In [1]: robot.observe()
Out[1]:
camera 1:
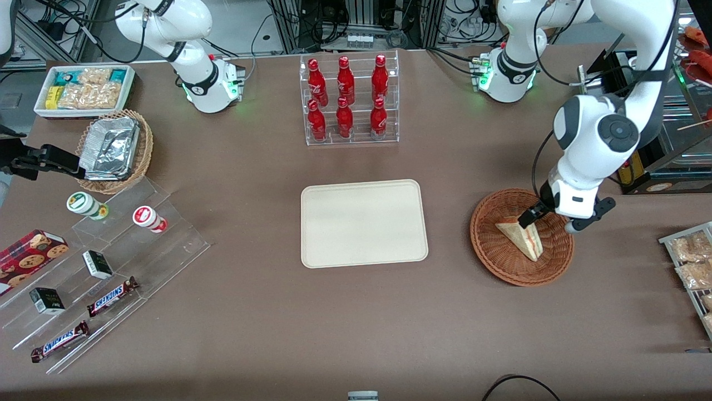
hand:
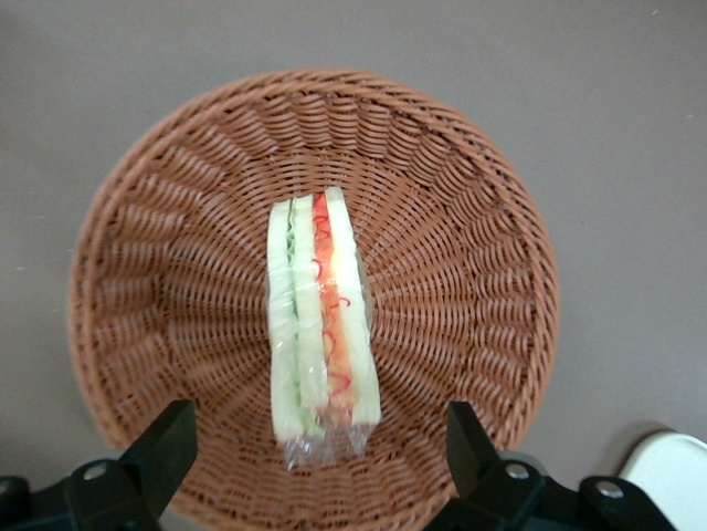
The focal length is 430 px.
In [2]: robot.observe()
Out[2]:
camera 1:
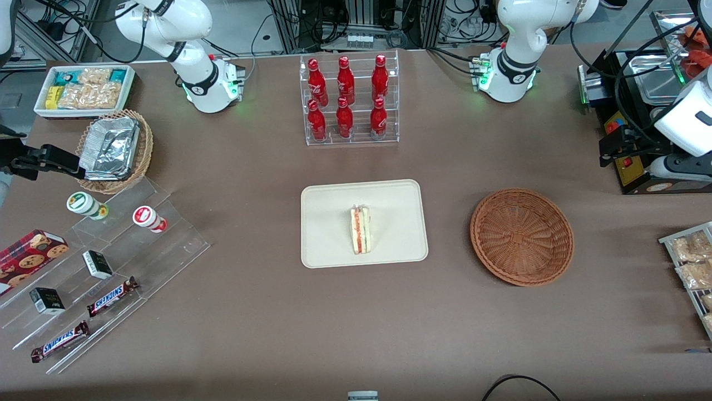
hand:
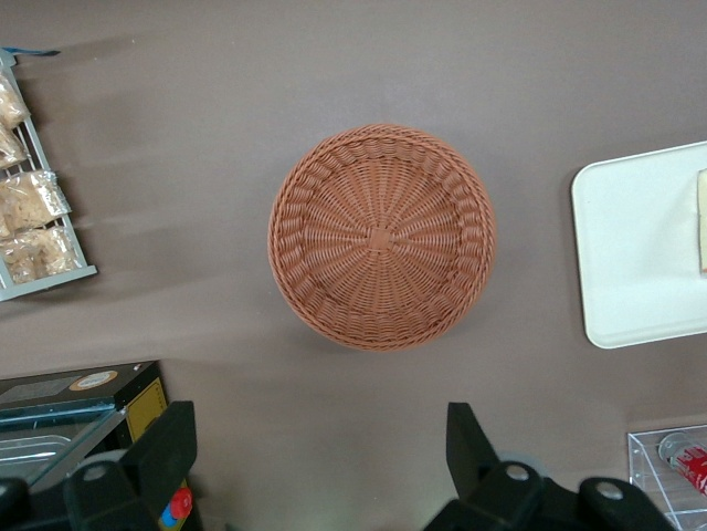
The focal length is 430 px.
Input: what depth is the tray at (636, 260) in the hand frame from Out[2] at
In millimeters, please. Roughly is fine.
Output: 597
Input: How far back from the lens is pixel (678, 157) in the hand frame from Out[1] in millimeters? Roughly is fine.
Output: 319
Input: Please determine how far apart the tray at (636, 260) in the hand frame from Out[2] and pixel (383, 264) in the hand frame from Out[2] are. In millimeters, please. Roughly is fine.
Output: 355
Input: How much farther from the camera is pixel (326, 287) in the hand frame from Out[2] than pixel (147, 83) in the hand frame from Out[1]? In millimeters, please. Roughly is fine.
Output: 319
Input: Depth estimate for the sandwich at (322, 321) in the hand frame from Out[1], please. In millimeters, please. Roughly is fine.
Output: 207
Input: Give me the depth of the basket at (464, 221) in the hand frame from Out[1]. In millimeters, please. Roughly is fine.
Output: 292
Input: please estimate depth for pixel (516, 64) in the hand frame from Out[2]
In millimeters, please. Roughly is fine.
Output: 556
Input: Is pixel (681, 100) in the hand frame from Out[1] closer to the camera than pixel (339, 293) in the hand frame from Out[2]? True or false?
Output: True.
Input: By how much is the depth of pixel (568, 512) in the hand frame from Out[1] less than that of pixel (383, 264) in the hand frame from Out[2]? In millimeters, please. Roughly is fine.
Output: 504
